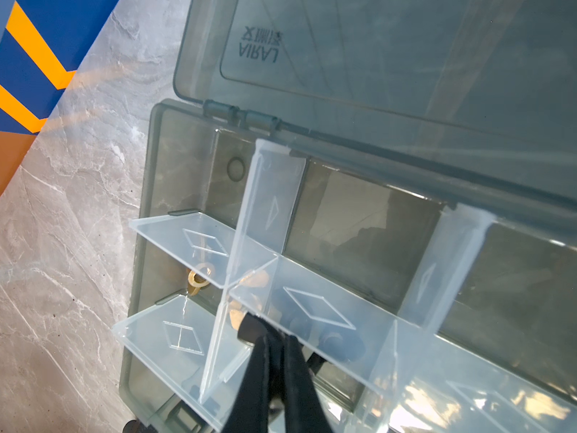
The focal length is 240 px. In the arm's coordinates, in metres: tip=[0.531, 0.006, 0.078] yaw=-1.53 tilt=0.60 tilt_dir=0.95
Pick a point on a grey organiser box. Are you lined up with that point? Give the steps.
Grey organiser box: pixel (149, 188)
Where the gripper would land, going straight down: (274, 349)
Error right in the picture ≈ -0.090 m
Error up in the picture ≈ 0.057 m
Picture right, in the arm's axes = (cos(yaw), sin(yaw)) = (cos(-1.53), sin(-1.53)) = (0.041, -0.999)
Picture up, in the arm's axes = (-sin(yaw), cos(yaw)) = (0.999, 0.041)
Move = error right · picture right + error up · picture up = -0.090 · (0.041, -0.999) + 0.057 · (0.999, 0.041) = (0.053, 0.092) m
New position = tip + move = (0.531, 0.006) + (0.053, 0.092) = (0.584, 0.098) m
Length of the move = √(0.053² + 0.092²) = 0.106 m
Lined up (within 0.02 m)? 0.106 ≥ 0.02, so no
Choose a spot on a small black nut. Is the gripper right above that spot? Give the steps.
Small black nut: pixel (251, 329)
Where the gripper would land, going straight down: (274, 349)
Error right in the picture ≈ -0.014 m
Error up in the picture ≈ 0.002 m
Picture right, in the arm's axes = (cos(yaw), sin(yaw)) = (cos(-1.53), sin(-1.53)) = (0.041, -0.999)
Picture up, in the arm's axes = (-sin(yaw), cos(yaw)) = (0.999, 0.041)
Move = error right · picture right + error up · picture up = -0.014 · (0.041, -0.999) + 0.002 · (0.999, 0.041) = (0.001, 0.014) m
New position = tip + move = (0.531, 0.006) + (0.001, 0.014) = (0.532, 0.020) m
Length of the move = √(0.001² + 0.014²) = 0.014 m
Lined up (within 0.02 m)? 0.014 < 0.02, so yes
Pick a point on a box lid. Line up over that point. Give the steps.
Box lid: pixel (388, 56)
Where the gripper would land, going straight down: (274, 349)
Error right in the picture ≈ 0.032 m
Error up in the picture ≈ 0.117 m
Picture right, in the arm's axes = (cos(yaw), sin(yaw)) = (cos(-1.53), sin(-1.53)) = (0.041, -0.999)
Picture up, in the arm's axes = (-sin(yaw), cos(yaw)) = (0.999, 0.041)
Move = error right · picture right + error up · picture up = 0.032 · (0.041, -0.999) + 0.117 · (0.999, 0.041) = (0.118, -0.027) m
New position = tip + move = (0.531, 0.006) + (0.118, -0.027) = (0.649, -0.021) m
Length of the move = √(0.118² + (-0.027)²) = 0.121 m
Lined up before moving (within 0.02 m)? 0.121 ≥ 0.02, so no
